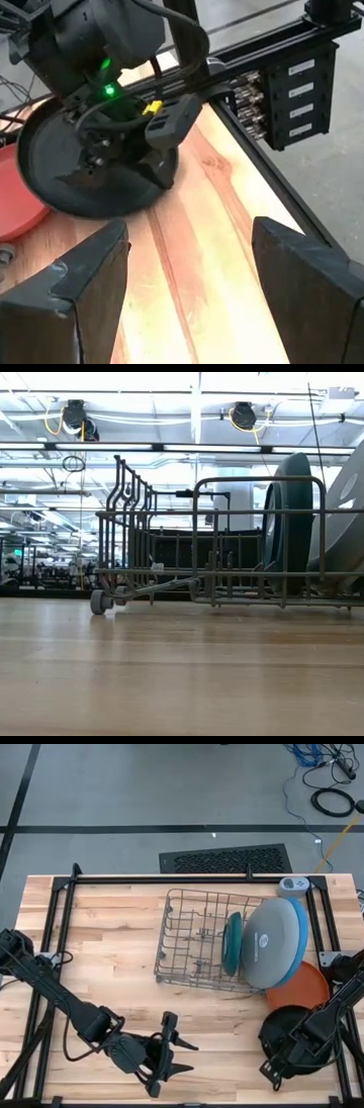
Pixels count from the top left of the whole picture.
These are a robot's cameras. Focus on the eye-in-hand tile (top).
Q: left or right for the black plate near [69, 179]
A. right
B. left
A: B
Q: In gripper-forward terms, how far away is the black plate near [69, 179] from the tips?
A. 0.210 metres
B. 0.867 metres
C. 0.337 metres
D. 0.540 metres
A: A
